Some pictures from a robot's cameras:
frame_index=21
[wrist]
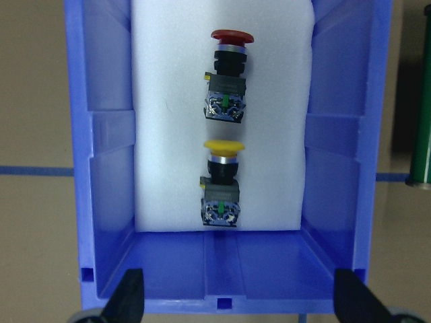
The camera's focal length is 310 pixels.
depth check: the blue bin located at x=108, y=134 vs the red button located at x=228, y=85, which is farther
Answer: The red button.
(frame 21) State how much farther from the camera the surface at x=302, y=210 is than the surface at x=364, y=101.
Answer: About 11.8 centimeters.
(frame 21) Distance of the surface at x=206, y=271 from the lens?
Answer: About 25.6 centimeters.
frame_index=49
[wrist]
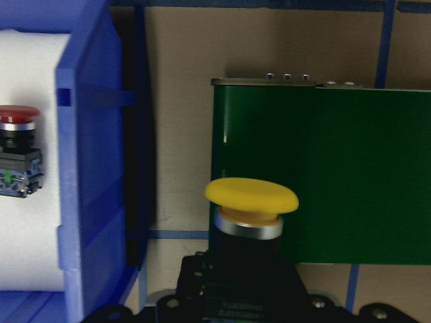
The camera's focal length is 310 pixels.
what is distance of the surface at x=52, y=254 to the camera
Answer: About 31.7 centimeters.
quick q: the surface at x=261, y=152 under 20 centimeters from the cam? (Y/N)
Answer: N.
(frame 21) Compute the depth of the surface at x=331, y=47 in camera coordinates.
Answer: About 25.2 centimeters.
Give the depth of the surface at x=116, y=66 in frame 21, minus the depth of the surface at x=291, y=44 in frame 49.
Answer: -5.2 centimeters.
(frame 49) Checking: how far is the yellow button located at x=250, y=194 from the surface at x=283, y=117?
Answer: About 12.2 centimeters.
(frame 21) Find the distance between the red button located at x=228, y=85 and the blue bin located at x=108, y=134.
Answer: About 10.8 centimeters.
